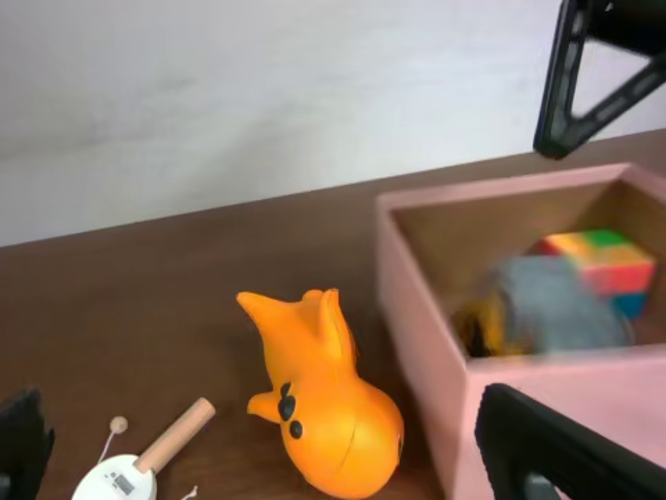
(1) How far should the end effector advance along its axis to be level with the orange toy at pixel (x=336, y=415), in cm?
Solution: Counting only the direction the gripper points, the orange toy at pixel (x=336, y=415) is ahead of the jaw tips by 9.3 cm.
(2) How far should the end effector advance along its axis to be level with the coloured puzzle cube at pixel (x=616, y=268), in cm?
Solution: Counting only the direction the gripper points, the coloured puzzle cube at pixel (x=616, y=268) is ahead of the jaw tips by 20.5 cm.
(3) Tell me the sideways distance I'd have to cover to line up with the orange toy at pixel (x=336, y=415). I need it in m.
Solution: To line the gripper up with the orange toy at pixel (x=336, y=415), it needs to move 0.034 m right.
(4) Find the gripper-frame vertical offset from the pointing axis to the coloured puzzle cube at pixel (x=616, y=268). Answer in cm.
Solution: In the gripper's frame, the vertical correction needed to align with the coloured puzzle cube at pixel (x=616, y=268) is 7.6 cm down.
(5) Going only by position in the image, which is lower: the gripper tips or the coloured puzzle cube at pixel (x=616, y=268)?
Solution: In the image, the gripper tips appear lower than the coloured puzzle cube at pixel (x=616, y=268).
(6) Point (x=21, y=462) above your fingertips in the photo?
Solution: No.
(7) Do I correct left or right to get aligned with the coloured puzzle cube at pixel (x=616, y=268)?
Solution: To reach the coloured puzzle cube at pixel (x=616, y=268), the hand has to go right.
